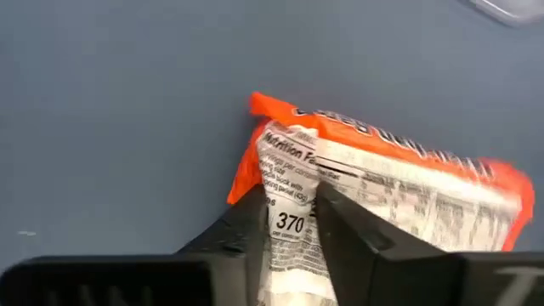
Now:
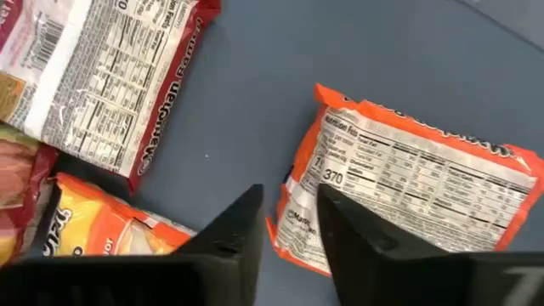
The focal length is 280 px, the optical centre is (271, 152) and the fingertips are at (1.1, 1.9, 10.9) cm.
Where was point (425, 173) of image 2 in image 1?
[407, 212]
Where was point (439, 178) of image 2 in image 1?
[426, 217]
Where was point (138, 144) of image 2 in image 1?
out of view
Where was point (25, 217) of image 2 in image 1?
out of view
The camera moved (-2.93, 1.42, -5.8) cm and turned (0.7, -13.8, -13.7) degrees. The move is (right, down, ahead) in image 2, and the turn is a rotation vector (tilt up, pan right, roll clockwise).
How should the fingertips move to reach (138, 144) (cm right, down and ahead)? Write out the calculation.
Same point in image 1: out of view, so can't triangulate
Estimated depth ≈ 16.7 cm
Right of the camera = (x − centre x) × depth ÷ focal length = (138 − 271) × 16.7 ÷ 280 = -7.9 cm
Down from the camera = (y − centre y) × depth ÷ focal length = (144 − 152) × 16.7 ÷ 280 = -0.5 cm
From the fingertips = (right, down, depth) − fingertips = (-7.9, -0.5, 16.7) − (1.1, 1.9, 10.9) = (-9.0, -2.4, 5.8) cm
Between the fingers? no
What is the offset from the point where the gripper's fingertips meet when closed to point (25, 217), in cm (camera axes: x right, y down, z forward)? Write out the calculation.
Same point in image 1: out of view, so can't triangulate
Estimated depth ≈ 18.0 cm
Right of the camera ≈ -16.1 cm
Down from the camera ≈ 4.3 cm
From the fingertips = (right, down, depth) − fingertips = (-16.1, 4.3, 18.0) − (1.1, 1.9, 10.9) = (-17.2, 2.4, 7.1) cm
Between the fingers? no
